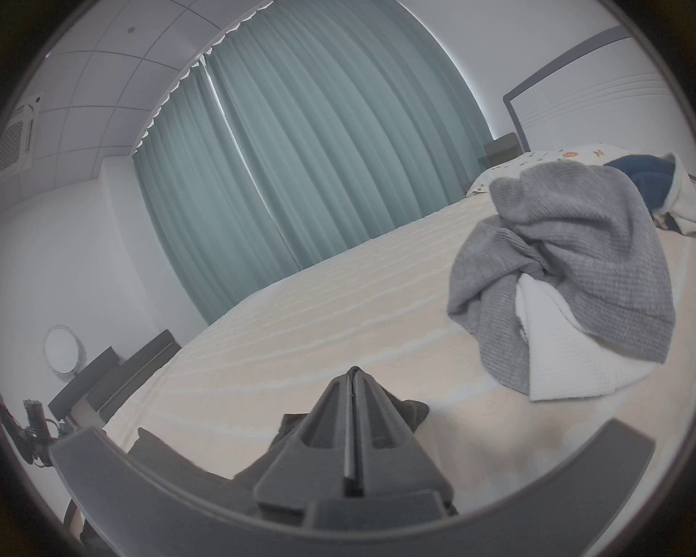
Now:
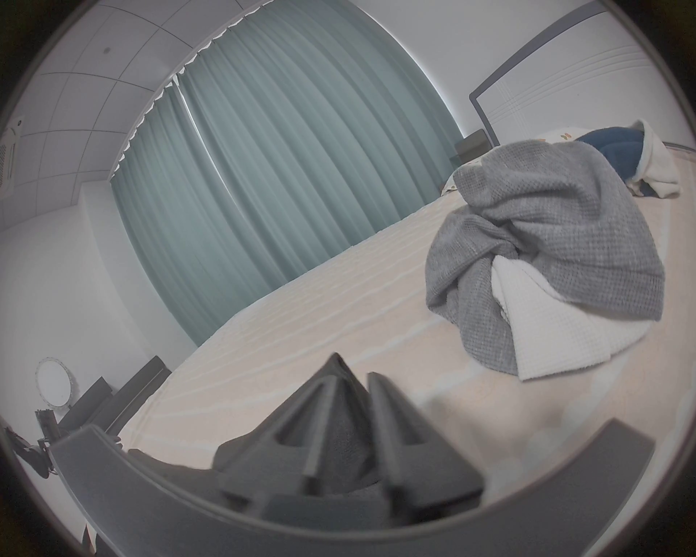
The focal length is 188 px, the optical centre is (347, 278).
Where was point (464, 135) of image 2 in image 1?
[495, 137]
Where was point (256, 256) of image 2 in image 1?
[274, 241]
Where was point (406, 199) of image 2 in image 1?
[429, 195]
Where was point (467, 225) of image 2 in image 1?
[498, 239]
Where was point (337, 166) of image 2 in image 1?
[362, 156]
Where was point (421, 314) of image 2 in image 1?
[440, 320]
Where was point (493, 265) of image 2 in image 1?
[519, 283]
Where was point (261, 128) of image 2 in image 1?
[287, 113]
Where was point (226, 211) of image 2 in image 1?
[247, 194]
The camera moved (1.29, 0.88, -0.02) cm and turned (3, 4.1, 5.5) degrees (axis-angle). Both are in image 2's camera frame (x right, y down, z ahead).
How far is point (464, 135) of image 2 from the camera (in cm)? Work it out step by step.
In image 1: (495, 137)
Lens distortion: too large to triangulate
Depth ≈ 98.6 cm
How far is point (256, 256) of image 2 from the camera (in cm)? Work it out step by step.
In image 1: (274, 241)
Lens distortion: small
With the camera's turn undone = (274, 241) rotated by (-3, -4.1, -5.5) degrees = (256, 258)
Shift in y = 258 − 256 = 2 px, too small to triangulate
Depth ≈ 140.3 cm
